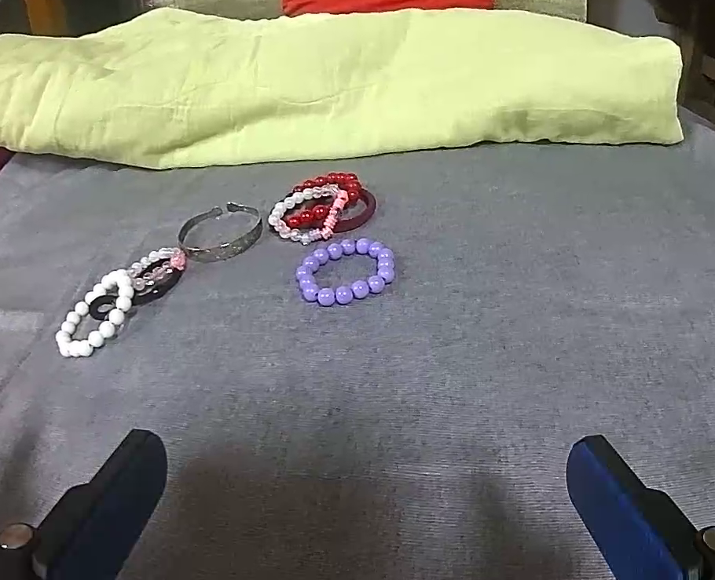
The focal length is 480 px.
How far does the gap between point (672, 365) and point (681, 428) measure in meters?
0.039

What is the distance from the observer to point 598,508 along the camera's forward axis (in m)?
0.087

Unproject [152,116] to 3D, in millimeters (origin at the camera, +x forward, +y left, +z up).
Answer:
(407, 195, 164)

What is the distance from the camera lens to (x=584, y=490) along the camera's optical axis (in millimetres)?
95

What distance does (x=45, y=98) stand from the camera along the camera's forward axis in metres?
0.410

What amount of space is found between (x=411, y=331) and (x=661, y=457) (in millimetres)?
133

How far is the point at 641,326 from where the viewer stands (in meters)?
0.220

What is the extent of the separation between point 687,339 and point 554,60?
0.278 m

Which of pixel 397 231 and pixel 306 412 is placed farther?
pixel 397 231

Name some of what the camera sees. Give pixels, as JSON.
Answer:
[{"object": "silver bangle", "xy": [221, 232]}, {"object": "white bead bracelet", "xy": [96, 316]}, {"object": "purple bead bracelet", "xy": [346, 271]}]

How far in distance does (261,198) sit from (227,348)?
0.533 ft

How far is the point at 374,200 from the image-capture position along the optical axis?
322 millimetres

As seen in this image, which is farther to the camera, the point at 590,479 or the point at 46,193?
the point at 46,193

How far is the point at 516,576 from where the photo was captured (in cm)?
13.7

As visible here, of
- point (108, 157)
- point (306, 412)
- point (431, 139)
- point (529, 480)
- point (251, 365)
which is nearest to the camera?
point (529, 480)

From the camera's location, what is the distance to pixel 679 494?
14.6cm

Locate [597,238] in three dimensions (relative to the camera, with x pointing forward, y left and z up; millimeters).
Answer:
(282, -154, 33)

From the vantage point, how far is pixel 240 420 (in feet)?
0.667
